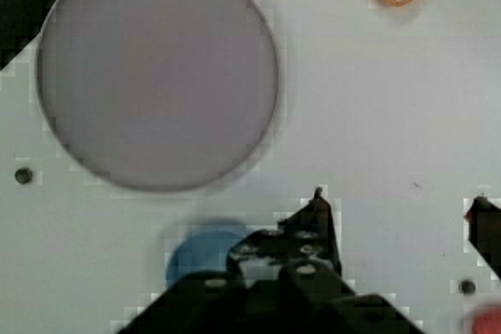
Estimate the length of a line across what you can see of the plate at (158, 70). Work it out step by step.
Physical span ≈ 23.9 cm
Opposite edges: (38, 71), (277, 71)
Span in pixels = 277 − 38 = 239 px
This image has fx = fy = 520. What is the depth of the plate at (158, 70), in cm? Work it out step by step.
Depth = focal length × physical span / span in pixels = 520 × 23.9 / 239 = 52.0 cm
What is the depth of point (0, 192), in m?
0.530
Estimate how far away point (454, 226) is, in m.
0.538
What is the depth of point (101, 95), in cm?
52.4
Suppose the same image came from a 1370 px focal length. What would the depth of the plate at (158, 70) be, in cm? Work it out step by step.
Depth = focal length × physical span / span in pixels = 1370 × 23.9 / 239 = 137.0 cm
